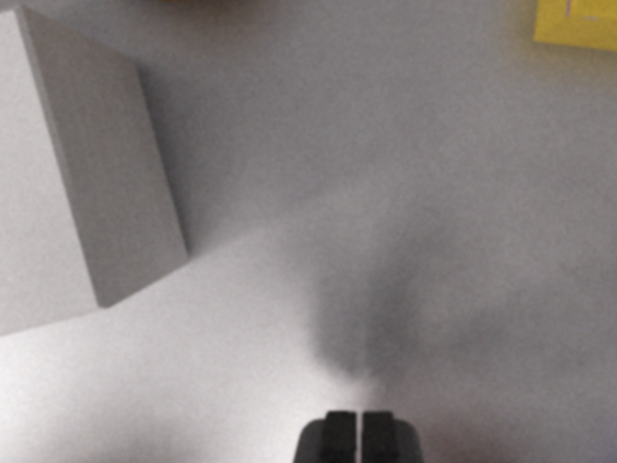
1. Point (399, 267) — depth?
174 millimeters
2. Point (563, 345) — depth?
172 millimeters
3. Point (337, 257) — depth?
175 millimeters
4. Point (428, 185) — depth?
170 millimeters
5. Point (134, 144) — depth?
157 millimeters
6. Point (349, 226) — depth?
173 millimeters
